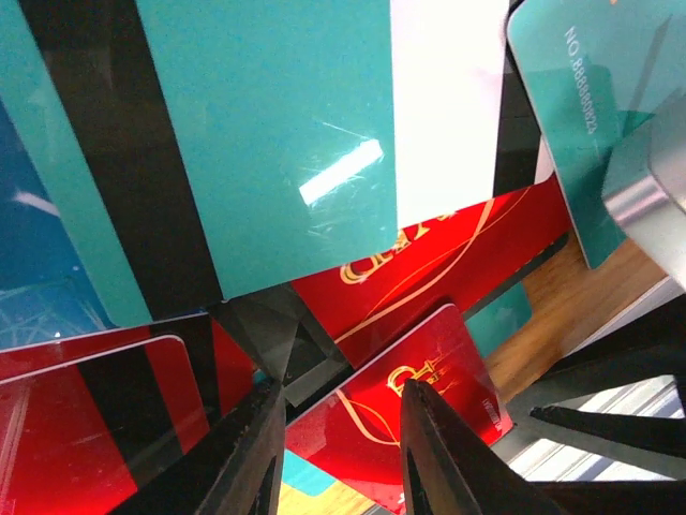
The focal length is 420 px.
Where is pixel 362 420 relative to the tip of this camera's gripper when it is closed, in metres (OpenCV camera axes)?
(0.005, 0.010, 0.014)

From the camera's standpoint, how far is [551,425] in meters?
0.154

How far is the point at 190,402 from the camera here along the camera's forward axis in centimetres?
8.4

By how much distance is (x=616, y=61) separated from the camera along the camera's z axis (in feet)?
0.294

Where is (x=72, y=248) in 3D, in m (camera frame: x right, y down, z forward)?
(-0.039, -0.001, 0.061)

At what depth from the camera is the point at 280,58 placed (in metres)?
0.061

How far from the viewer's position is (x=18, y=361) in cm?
6.6

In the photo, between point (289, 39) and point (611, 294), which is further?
point (611, 294)

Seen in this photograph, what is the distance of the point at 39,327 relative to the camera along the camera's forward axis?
0.213ft

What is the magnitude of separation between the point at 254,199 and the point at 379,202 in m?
0.024

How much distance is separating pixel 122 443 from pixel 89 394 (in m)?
0.015

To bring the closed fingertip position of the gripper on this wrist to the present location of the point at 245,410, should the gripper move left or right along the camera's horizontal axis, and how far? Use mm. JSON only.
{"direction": "left", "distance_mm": 18}

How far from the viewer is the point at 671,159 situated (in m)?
0.078

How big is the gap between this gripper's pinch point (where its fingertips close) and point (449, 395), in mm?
44

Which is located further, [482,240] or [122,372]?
[482,240]

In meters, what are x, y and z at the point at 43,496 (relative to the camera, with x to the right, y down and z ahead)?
(-0.056, 0.046, 0.079)

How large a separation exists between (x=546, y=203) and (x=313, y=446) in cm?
8.4

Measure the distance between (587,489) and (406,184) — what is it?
0.086m

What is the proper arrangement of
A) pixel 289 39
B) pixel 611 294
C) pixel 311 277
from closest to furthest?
pixel 289 39 < pixel 311 277 < pixel 611 294

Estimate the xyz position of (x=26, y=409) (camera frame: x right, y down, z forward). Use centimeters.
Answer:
(-5.3, 2.6, 7.0)

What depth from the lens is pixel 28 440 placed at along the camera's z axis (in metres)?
0.073

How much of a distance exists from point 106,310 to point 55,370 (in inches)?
0.54

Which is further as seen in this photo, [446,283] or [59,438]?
[446,283]

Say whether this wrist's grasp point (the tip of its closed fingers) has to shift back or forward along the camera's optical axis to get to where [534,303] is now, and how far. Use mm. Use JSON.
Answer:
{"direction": "forward", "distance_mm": 27}

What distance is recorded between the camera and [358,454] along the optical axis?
0.117 m

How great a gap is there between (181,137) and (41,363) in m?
0.043

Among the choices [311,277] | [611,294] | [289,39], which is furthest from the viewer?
[611,294]
